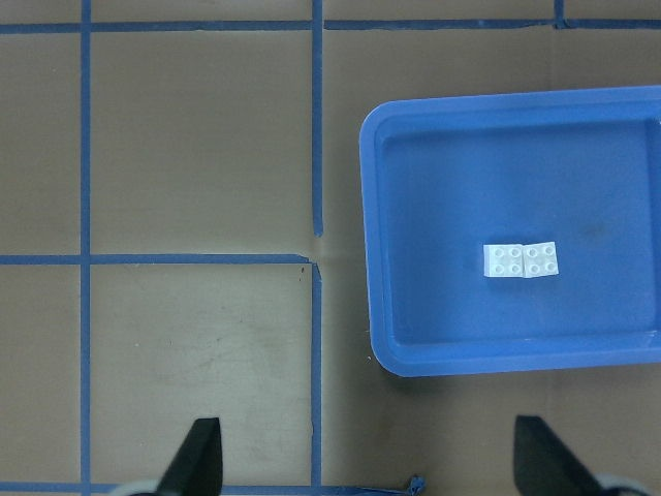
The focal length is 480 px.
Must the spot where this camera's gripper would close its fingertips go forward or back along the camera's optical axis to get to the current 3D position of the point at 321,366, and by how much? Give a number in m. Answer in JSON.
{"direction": "forward", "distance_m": 0.332}

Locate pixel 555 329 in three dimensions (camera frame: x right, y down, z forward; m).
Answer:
(0.226, 0.081, 0.488)

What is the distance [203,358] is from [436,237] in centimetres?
26.9

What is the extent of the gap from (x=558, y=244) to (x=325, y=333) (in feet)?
0.83

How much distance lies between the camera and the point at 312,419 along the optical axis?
1.618 ft

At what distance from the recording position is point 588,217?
48.8cm

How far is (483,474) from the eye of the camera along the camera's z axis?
0.49 meters

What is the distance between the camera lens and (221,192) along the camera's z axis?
19.43 inches

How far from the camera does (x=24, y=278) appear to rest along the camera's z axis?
0.50 metres

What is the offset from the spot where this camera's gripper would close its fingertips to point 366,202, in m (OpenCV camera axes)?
(0.019, -0.104, 0.300)

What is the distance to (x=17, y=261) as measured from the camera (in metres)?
0.50

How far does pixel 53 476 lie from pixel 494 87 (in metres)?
0.61

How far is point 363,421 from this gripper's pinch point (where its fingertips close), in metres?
0.35

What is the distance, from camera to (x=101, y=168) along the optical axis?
495mm

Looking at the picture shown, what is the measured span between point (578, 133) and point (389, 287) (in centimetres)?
24.8

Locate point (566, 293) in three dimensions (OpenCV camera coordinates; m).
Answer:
(0.238, 0.045, 0.488)

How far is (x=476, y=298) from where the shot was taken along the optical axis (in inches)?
19.26

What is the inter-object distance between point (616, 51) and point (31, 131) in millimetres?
608

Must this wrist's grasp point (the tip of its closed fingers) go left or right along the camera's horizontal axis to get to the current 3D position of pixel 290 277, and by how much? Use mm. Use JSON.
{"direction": "left", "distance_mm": 56}

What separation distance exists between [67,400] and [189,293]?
16.9 cm

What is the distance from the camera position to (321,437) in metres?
0.49

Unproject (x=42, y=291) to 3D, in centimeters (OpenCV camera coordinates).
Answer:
(-30.1, 4.3, 49.7)
